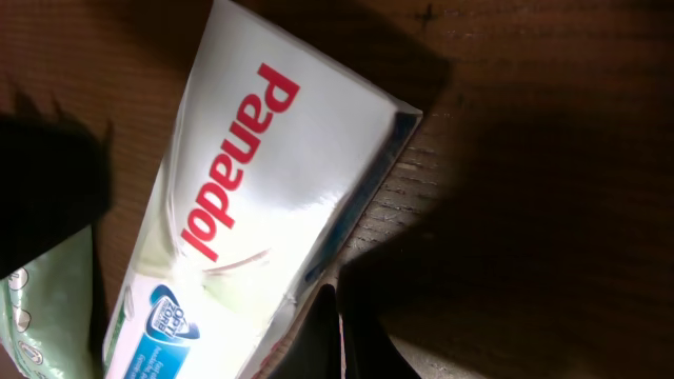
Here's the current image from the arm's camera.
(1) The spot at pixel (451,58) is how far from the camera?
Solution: 7.8 centimetres.
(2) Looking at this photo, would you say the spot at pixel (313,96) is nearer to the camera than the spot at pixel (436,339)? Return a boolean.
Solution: True
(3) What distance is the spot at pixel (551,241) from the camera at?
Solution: 7.4 centimetres.
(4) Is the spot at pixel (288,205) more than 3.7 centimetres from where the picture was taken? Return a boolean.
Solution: True
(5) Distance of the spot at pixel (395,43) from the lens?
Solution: 8.3 centimetres.
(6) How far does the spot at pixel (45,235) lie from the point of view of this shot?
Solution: 6.9 centimetres.
